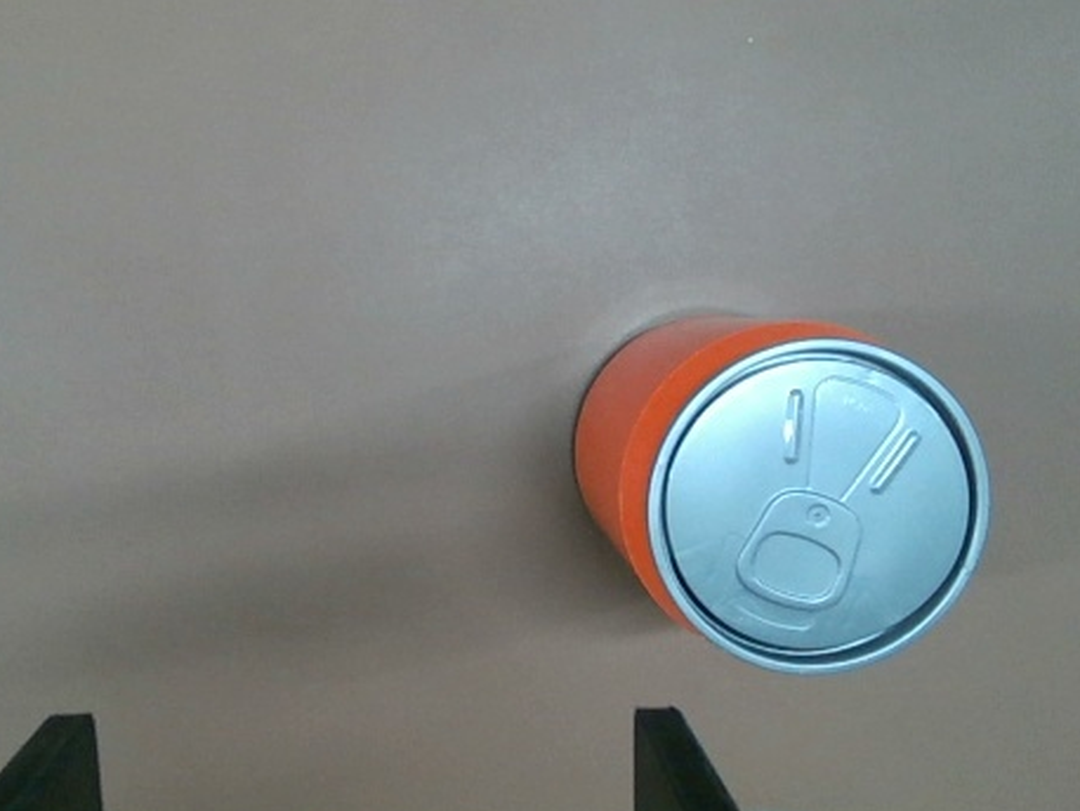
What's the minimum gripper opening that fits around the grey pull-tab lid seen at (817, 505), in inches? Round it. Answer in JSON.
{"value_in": 6}

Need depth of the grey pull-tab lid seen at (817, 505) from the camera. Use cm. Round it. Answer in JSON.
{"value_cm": 44}

